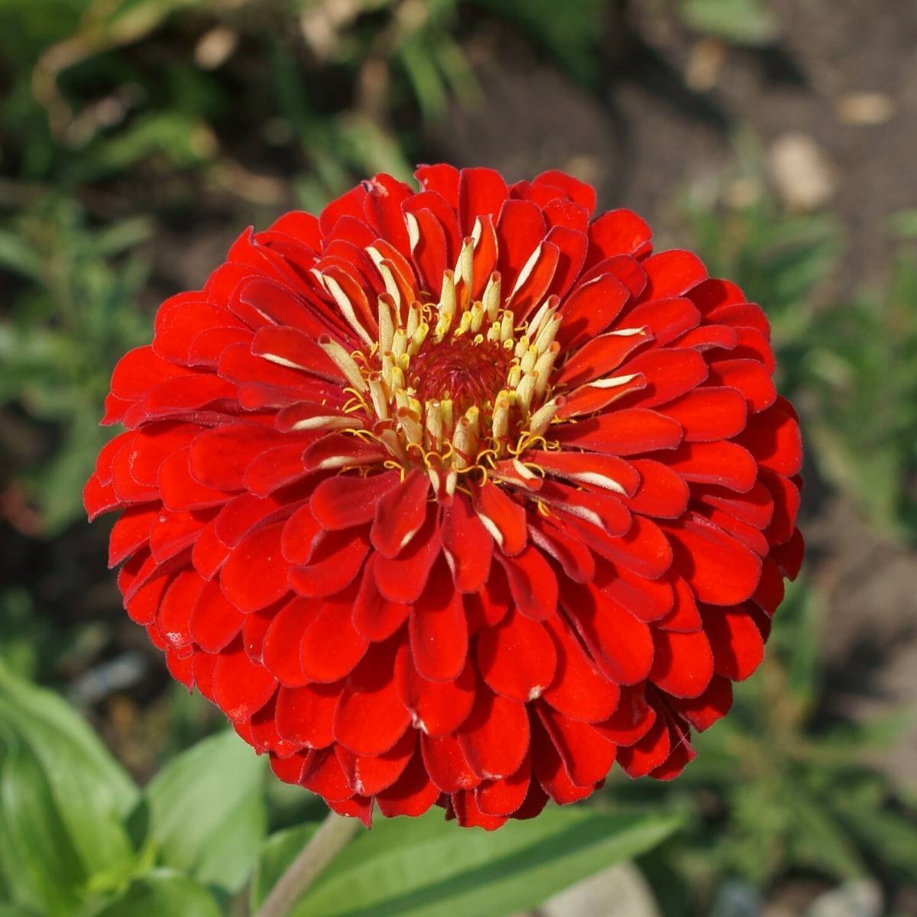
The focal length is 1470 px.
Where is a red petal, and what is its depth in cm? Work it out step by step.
Pixel: (439, 629)
Edges: (439, 680), (440, 561)
Span in pixels = sqrt((440 - 439)^2 + (680 - 561)^2) = 119 px
True span: about 1.5 cm
Distance = focal length * true span / span in pixels = 1470 * 1.5 / 119 = 18.5 cm
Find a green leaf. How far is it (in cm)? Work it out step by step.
Pixel: (208, 811)
Edges: (202, 880), (215, 735)
Span in pixels = sqrt((215 - 202)^2 + (880 - 735)^2) = 146 px
True span: about 2.7 cm
Distance = focal length * true span / span in pixels = 1470 * 2.7 / 146 = 27.2 cm
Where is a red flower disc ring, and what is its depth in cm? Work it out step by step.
Pixel: (454, 495)
Edges: (96, 468), (795, 528)
Span in pixels = sqrt((795 - 96)^2 + (528 - 468)^2) = 702 px
True span: about 9.4 cm
Distance = focal length * true span / span in pixels = 1470 * 9.4 / 702 = 19.7 cm
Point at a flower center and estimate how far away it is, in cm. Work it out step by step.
Pixel: (454, 374)
Edges: (345, 409), (556, 343)
Span in pixels = sqrt((556 - 345)^2 + (409 - 343)^2) = 221 px
True span: about 3.2 cm
Distance = focal length * true span / span in pixels = 1470 * 3.2 / 221 = 21.3 cm
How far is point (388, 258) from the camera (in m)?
0.215
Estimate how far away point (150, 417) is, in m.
0.194
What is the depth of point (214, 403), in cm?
19.9
